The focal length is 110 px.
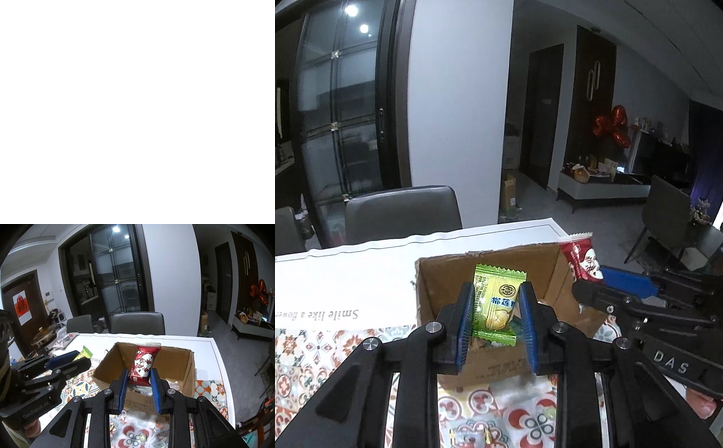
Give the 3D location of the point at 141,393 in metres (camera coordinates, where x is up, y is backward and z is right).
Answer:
(-0.095, -0.182, 0.005)

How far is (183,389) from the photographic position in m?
0.278

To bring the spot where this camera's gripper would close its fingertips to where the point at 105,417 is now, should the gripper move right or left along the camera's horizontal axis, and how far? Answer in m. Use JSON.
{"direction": "left", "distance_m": 0.022}

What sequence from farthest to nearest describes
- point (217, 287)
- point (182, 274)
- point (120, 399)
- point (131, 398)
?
point (217, 287) → point (182, 274) → point (131, 398) → point (120, 399)

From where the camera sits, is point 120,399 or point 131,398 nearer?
point 120,399

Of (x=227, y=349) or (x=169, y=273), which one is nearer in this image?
(x=169, y=273)

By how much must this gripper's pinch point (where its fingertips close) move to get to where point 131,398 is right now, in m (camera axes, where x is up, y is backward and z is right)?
(-0.085, -0.082, -0.019)

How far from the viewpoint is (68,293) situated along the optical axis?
1484 millimetres

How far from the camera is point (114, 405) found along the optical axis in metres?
0.066

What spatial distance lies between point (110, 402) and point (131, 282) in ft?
4.789

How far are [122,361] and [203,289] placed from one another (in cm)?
352.4

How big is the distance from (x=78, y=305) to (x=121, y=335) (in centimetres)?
169.7

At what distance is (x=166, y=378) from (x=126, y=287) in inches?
52.72

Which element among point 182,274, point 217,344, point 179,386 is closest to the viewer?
point 179,386

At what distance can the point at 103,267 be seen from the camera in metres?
1.193

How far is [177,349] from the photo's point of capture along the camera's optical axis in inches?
10.62

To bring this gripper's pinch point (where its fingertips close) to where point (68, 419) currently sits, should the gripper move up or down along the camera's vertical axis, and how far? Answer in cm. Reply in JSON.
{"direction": "down", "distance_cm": 1.7}

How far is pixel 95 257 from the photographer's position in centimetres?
109.0

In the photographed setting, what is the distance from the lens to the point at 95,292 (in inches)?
114.61

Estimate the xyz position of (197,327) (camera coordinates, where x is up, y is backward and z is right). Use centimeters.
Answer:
(19.8, -126.4, 78.5)

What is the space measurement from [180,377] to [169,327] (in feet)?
3.752

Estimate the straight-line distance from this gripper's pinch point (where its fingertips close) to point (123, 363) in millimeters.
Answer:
260

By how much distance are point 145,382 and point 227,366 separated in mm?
1587

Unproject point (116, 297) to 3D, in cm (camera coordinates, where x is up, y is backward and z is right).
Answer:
(66.9, -144.9, -32.9)

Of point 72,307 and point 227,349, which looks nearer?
point 227,349

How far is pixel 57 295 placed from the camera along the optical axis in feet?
4.998

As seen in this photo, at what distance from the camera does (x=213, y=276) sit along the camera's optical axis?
7.127 feet
